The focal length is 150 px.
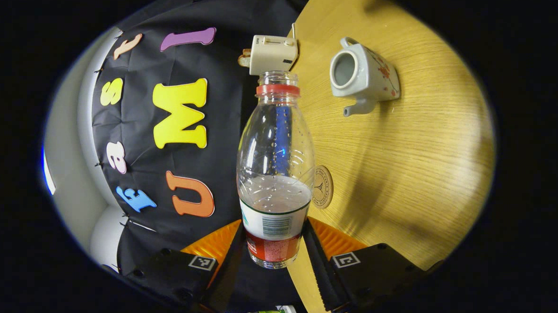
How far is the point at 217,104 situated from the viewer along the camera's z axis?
590 mm

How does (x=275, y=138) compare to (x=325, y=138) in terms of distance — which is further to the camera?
(x=325, y=138)

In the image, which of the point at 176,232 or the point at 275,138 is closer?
the point at 275,138

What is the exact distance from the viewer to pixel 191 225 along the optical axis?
0.69 meters

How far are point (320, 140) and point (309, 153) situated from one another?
0.797ft

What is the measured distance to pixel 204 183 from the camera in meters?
0.65

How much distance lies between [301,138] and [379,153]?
0.448 feet

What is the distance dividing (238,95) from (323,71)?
43.0 centimetres

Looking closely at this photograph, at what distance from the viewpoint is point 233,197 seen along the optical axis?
0.69 metres

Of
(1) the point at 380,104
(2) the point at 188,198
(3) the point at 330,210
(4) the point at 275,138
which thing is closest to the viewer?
(4) the point at 275,138

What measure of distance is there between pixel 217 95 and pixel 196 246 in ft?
2.20

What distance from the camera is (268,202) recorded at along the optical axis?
91 mm

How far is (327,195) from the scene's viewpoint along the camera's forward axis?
0.28m

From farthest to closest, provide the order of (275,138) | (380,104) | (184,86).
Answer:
1. (184,86)
2. (380,104)
3. (275,138)

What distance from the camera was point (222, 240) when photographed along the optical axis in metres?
0.09

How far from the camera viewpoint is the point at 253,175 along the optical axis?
91mm

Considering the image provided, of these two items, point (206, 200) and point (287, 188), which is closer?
point (287, 188)

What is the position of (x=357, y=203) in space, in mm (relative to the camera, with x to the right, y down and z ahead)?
(119, 79, 195)

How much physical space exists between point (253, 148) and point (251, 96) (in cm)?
60.7

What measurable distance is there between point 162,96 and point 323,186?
0.80 meters

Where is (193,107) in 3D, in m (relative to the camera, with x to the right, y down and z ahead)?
(-0.379, -0.252, 0.569)

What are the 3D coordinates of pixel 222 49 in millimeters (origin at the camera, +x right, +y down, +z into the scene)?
(-270, -603, 524)

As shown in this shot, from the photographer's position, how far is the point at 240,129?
627mm
